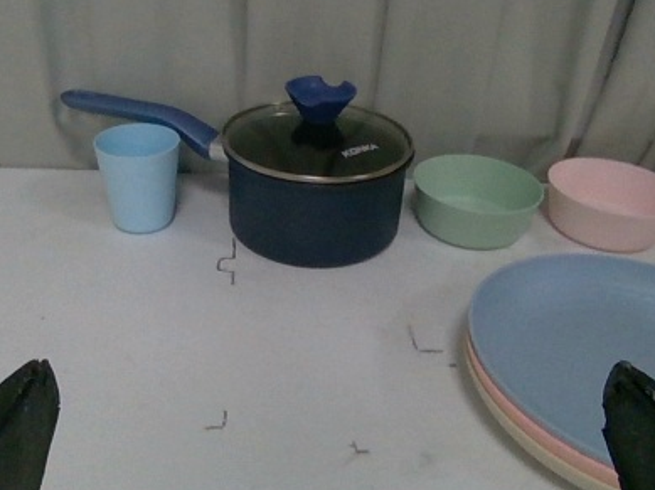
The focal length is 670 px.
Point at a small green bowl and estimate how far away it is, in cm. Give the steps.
Pixel: (482, 216)
Edges: (416, 202), (539, 202)
Span in the image = 539 − 416 = 123 px
Physical span ≈ 11.4 cm
Distance from the camera = focal length × physical span / span in the image = 670 × 11.4 / 123 = 62.1 cm
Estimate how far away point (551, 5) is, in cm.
61.1
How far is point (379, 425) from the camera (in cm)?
42.8
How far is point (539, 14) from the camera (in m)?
0.616
